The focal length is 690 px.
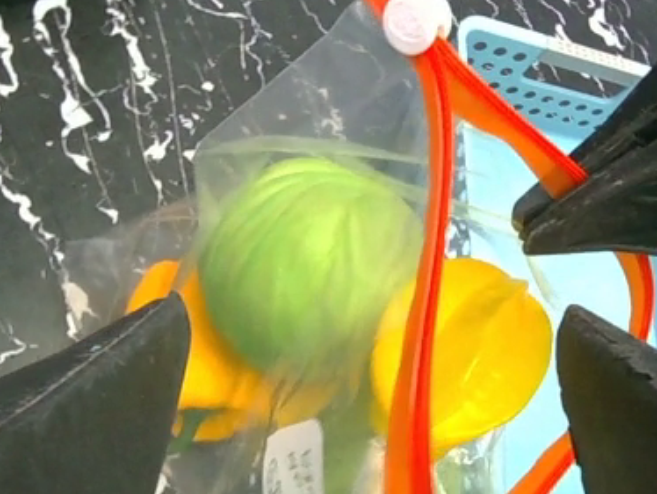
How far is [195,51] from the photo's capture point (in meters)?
0.431

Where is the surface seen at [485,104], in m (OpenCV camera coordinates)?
(0.043, -0.039, 0.187)

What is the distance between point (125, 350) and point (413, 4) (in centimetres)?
11.5

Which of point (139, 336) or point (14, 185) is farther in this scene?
point (14, 185)

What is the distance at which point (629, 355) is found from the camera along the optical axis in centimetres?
10.5

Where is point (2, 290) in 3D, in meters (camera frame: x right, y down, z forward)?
(-0.159, 0.021, 0.348)

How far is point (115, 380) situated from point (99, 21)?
0.355 m

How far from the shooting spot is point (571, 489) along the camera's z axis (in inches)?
16.19

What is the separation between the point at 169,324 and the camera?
0.459 feet

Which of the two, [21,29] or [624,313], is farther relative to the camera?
[624,313]

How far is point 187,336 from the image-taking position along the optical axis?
0.155 metres

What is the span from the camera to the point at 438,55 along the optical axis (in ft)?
0.588

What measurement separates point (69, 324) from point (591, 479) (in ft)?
0.957

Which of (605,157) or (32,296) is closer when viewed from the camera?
(605,157)

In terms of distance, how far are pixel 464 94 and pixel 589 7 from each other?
47.2 centimetres

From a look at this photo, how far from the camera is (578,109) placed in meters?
0.481

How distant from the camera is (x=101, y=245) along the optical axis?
0.372 meters
